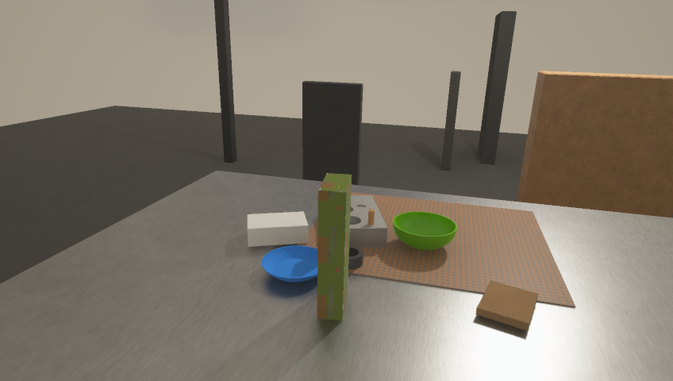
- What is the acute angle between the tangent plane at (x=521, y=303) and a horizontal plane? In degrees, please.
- about 0°
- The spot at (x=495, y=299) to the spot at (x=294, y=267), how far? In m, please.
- about 0.298 m
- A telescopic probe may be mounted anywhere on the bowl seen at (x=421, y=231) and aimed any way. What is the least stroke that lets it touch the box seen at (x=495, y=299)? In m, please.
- about 0.104 m
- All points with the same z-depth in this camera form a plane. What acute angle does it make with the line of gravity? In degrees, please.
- about 19°
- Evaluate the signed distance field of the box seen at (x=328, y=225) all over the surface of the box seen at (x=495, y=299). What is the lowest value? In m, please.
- about 0.174 m
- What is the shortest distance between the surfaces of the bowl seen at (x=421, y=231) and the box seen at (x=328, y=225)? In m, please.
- about 0.150 m
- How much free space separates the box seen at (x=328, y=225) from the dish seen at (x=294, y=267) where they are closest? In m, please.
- about 0.014 m
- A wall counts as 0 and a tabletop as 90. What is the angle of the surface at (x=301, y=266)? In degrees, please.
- about 90°
